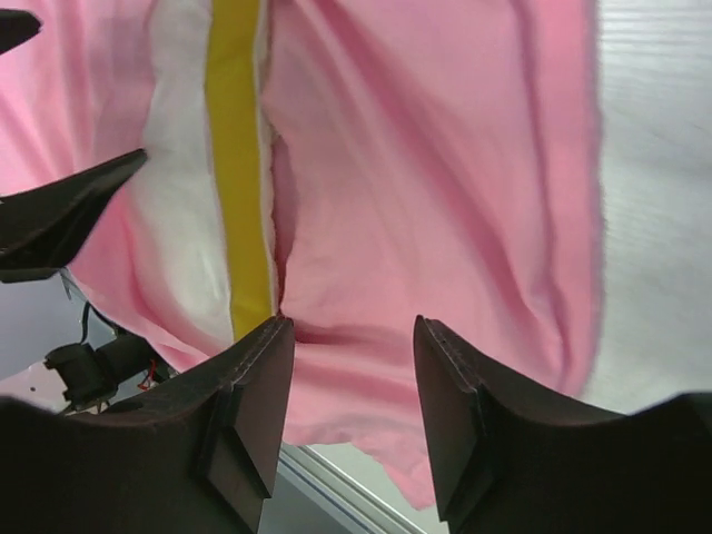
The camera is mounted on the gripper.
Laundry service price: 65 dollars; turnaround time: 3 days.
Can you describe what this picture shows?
Black gripper fingers are held above a pink cloth with a white and yellow section, spread over a pale surface.
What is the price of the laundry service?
The laundry service costs 65 dollars.
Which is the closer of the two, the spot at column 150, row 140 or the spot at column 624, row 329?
the spot at column 624, row 329
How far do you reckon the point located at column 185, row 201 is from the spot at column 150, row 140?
approx. 4.6 cm
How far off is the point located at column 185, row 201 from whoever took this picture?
approx. 31.4 cm
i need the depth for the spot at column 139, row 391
approx. 66.4 cm
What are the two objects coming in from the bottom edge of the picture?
They are the fingers of a gripper.
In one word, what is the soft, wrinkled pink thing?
Cloth
